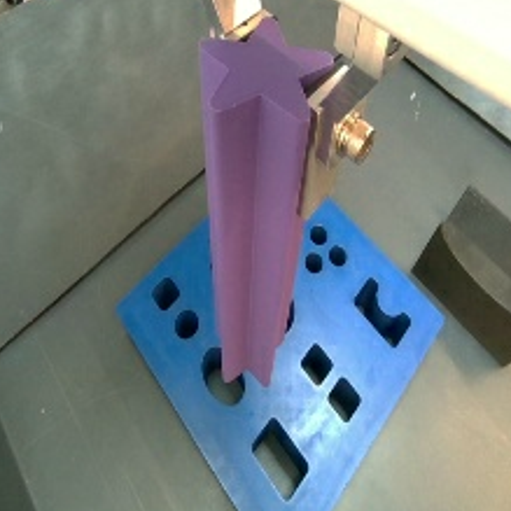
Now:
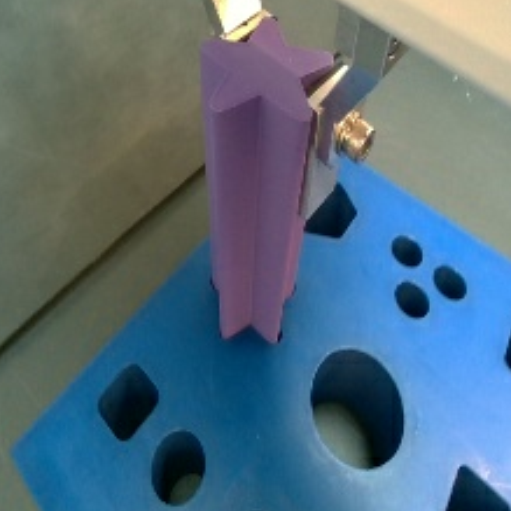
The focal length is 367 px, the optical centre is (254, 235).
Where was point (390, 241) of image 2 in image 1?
[310, 228]
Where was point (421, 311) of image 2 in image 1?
[317, 269]
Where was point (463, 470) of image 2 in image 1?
[316, 345]
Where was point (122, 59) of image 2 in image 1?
[167, 95]
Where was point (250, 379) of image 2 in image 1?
hidden
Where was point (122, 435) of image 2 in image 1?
[162, 308]
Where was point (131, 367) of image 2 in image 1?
[167, 278]
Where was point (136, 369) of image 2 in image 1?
[169, 280]
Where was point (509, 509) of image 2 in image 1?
[331, 362]
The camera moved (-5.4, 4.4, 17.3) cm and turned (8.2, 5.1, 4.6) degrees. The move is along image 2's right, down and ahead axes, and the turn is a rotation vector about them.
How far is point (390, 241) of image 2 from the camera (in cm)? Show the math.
In image 1: (310, 228)
Lens distortion: small
Corrected for the turn = (310, 228) rotated by (-8.2, -5.1, -4.6) degrees = (279, 277)
Parallax in x = 279 - 390 = -111 px
Pixels from centre = 279 - 254 = 25 px
Depth = (focal length * move right - pixels from centre * move ahead) / parallax = (367 * (-5.4) - 25 * 17.3) / (-111) = (-1981.8 - 432.5) / (-111) = -2414.3 / (-111) = 21.8 cm
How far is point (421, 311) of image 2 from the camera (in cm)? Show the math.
In image 1: (317, 269)
Lens distortion: small, but non-square pixels can throw off triangulation
Depth: about 20.3 cm
